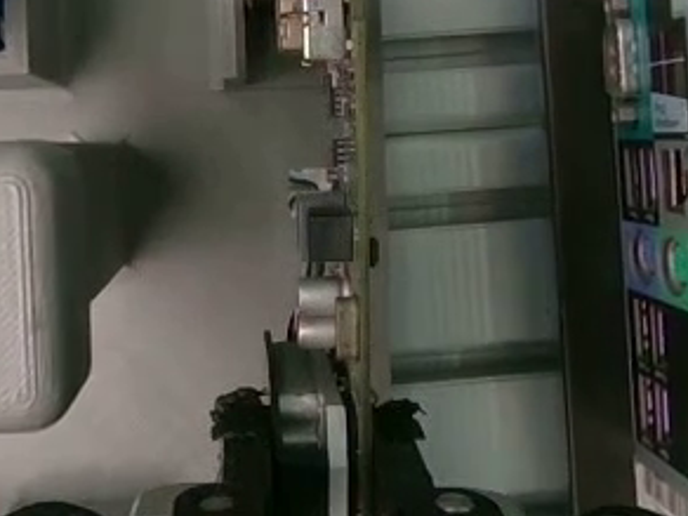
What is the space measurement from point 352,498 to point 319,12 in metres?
0.075

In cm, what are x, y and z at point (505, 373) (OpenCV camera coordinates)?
(4.1, 2.9, 24.8)

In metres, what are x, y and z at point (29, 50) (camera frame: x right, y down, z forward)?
(-0.065, -0.042, 0.183)

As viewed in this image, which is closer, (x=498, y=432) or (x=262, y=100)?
(x=262, y=100)

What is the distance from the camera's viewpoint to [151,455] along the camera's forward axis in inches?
9.29

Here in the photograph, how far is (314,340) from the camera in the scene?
0.157 m

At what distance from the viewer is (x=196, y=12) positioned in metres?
0.222

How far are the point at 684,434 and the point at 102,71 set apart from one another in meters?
0.156

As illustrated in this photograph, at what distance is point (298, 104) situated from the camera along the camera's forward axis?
228mm

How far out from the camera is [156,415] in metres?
0.235

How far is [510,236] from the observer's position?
0.243m

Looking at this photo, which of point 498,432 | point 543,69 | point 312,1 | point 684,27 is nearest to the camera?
point 312,1

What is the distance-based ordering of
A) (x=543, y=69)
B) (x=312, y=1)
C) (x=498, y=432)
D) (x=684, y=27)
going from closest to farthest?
1. (x=312, y=1)
2. (x=684, y=27)
3. (x=543, y=69)
4. (x=498, y=432)

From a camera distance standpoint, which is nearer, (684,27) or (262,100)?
(684,27)

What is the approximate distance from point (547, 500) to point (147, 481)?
0.103 meters

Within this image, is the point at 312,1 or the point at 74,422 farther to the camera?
the point at 74,422

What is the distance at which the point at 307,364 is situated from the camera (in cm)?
15.5

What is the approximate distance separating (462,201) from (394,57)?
0.041 m

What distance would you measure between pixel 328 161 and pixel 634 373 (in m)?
0.088

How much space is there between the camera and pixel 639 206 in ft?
0.706

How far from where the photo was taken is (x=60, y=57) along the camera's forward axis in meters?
0.209

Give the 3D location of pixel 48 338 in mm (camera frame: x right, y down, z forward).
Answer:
(-29, 8, 90)

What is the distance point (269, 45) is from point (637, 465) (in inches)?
5.18
